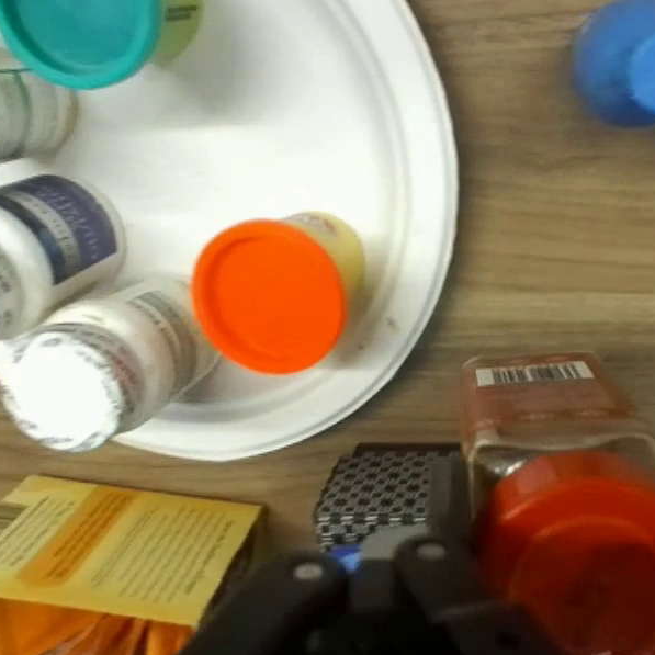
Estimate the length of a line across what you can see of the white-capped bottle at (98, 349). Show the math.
Physical size ≈ 4.5 cm
Endpoints: (75, 303), (138, 427)
Size in pixels = √((138 − 75)² + (427 − 303)²) = 139 px
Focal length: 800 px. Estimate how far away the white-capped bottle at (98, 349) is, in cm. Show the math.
Distance = focal length × physical size / size in pixels = 800 × 4.5 / 139 = 25.9 cm
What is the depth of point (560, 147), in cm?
28.0
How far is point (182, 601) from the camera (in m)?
0.299
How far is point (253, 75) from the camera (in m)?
0.284
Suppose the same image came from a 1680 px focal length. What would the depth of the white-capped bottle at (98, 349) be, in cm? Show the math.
Distance = focal length × physical size / size in pixels = 1680 × 4.5 / 139 = 54.4 cm
